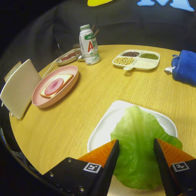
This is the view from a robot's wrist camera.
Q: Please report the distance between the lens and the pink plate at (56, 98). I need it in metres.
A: 0.265 m
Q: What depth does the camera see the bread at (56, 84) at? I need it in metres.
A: 0.309 m
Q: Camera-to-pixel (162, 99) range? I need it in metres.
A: 0.175 m
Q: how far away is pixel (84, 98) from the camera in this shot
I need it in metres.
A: 0.260 m
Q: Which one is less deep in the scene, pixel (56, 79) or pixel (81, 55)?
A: pixel (56, 79)
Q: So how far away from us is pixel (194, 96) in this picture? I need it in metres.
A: 0.145 m
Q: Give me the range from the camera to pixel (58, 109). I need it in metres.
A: 0.264 m
